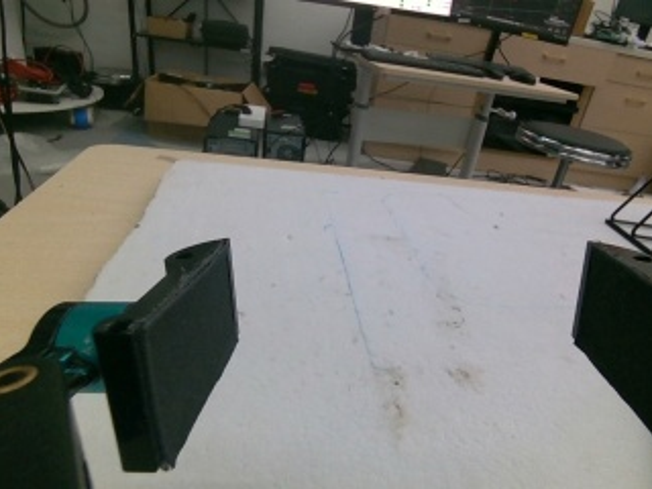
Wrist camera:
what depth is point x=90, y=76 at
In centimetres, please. About 282.3 centimetres.
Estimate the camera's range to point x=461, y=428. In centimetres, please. About 18.2 centimetres.
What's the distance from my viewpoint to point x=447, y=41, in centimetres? About 244.6 centimetres.
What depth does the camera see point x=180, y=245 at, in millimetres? About 289 millimetres.
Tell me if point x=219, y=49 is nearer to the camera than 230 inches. Yep.
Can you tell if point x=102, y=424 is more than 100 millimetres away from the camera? Yep.
